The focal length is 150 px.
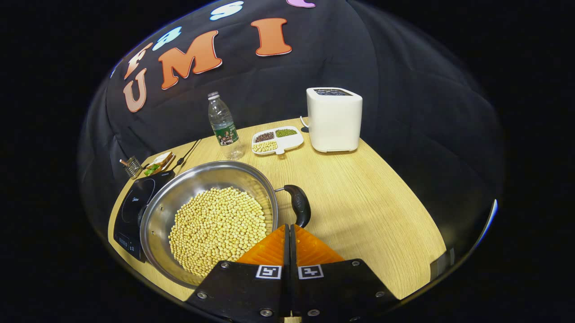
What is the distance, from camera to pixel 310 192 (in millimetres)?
270

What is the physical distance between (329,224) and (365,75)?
0.76 meters

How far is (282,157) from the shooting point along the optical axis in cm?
38.2

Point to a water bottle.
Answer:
(222, 126)

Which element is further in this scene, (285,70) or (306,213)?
(285,70)

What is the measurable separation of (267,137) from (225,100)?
341mm

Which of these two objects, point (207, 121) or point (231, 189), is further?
point (207, 121)

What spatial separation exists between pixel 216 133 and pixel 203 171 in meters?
0.12

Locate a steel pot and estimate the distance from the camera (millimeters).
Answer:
(179, 197), 253 millimeters

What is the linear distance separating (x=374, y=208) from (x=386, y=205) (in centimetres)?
2.7

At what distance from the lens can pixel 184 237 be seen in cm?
18.6

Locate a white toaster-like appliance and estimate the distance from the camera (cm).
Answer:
(333, 119), 28.9 cm

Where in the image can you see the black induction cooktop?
(130, 208)

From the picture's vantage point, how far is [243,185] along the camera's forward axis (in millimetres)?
276

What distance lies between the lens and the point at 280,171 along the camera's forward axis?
33.5 cm

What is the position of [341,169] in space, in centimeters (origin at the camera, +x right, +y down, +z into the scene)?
(12.2, 1.1, 30.8)

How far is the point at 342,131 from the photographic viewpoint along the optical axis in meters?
0.31

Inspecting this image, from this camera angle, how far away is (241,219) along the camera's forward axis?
227 millimetres

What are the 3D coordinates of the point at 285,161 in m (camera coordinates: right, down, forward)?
(-0.006, -0.011, 0.365)

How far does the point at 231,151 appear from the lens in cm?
38.0

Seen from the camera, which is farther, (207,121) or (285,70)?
(207,121)
